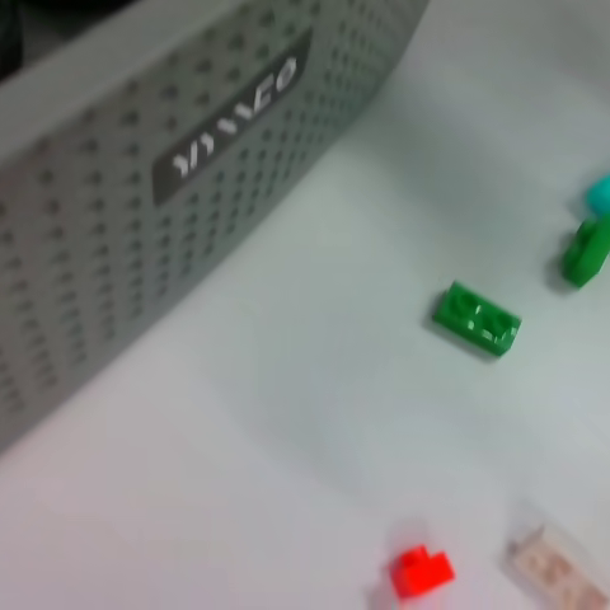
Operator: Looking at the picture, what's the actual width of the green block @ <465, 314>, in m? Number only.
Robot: 0.017
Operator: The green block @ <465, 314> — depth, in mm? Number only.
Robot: 293
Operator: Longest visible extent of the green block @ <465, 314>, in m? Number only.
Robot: 0.030
